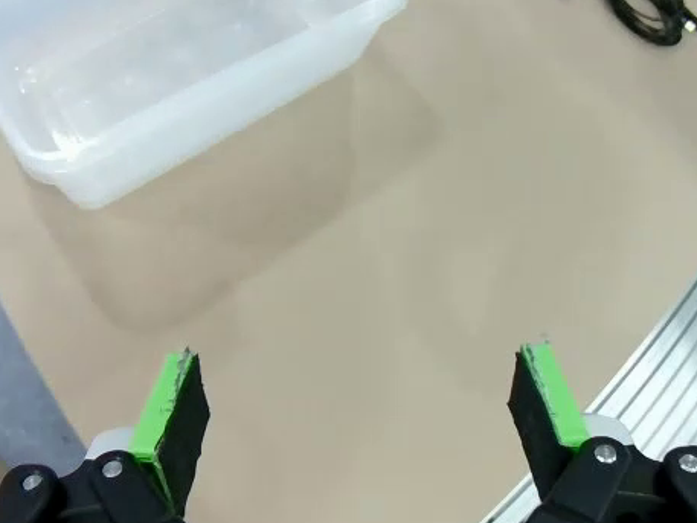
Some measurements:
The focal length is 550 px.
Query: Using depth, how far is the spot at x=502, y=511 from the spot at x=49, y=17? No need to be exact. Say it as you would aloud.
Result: Sixty-six centimetres.
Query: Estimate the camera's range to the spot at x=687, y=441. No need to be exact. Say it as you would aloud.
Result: Sixty-two centimetres.
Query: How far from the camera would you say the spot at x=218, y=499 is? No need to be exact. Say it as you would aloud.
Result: Thirty-six centimetres.
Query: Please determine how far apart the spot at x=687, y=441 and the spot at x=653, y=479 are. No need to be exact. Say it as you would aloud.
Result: Sixty-nine centimetres.
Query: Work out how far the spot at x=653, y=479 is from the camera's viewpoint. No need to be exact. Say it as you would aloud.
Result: Nine centimetres.
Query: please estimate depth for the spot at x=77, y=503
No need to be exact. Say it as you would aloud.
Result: Nine centimetres.
